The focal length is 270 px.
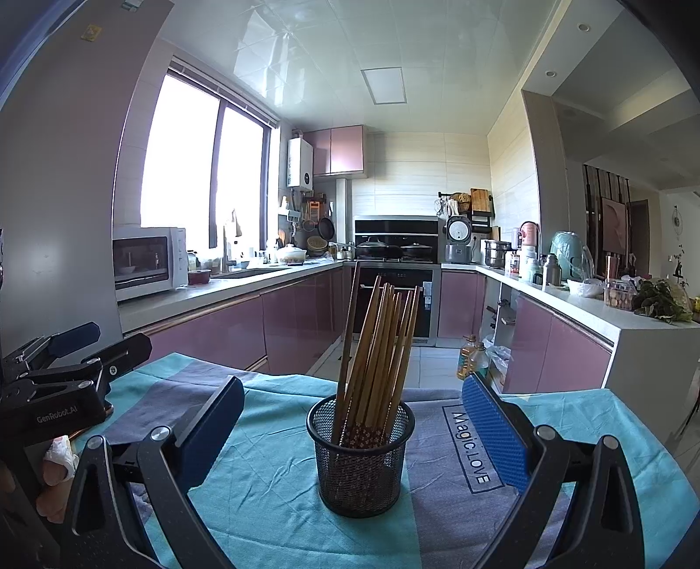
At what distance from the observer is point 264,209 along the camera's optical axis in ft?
7.613

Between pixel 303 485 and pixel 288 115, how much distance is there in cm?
281.8

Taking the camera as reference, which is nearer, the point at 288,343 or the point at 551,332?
the point at 551,332

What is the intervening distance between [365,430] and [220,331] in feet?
2.806

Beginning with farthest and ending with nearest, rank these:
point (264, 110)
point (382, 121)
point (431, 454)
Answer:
point (382, 121) > point (264, 110) > point (431, 454)

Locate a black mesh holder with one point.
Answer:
(360, 455)

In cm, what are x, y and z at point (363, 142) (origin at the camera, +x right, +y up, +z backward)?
(12.5, 167.8, -245.5)

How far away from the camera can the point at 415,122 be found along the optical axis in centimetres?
227.1

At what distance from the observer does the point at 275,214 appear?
2.322 metres

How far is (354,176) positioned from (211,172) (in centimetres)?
161.1

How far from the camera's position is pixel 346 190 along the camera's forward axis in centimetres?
280.2

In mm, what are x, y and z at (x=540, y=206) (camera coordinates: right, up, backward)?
(1254, 642, -1380)

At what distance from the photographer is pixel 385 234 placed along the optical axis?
2.661 m

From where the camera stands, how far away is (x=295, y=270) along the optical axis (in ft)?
5.347

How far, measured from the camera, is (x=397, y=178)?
8.906 ft

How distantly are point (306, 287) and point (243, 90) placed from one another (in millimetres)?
1693

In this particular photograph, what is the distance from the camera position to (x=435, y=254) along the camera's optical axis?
99.77 inches

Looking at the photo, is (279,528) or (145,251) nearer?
(279,528)
